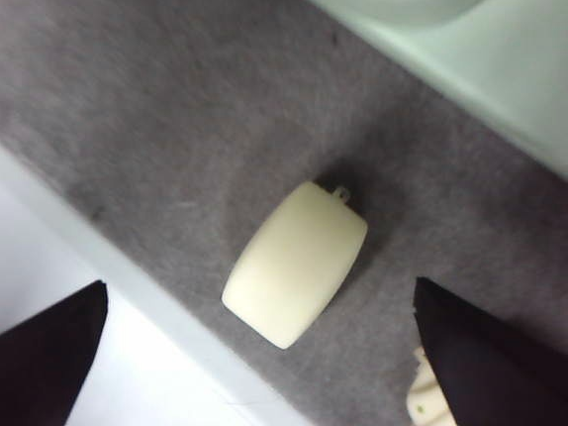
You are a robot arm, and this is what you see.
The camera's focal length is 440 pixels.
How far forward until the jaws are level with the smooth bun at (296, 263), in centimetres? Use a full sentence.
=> Depth-wise, along the approach, the smooth bun at (296, 263) lies in front of the fingers by 3.6 centimetres.
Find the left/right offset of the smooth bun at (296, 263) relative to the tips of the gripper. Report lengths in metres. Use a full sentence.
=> To line the gripper up with the smooth bun at (296, 263), it needs to move 0.012 metres right.
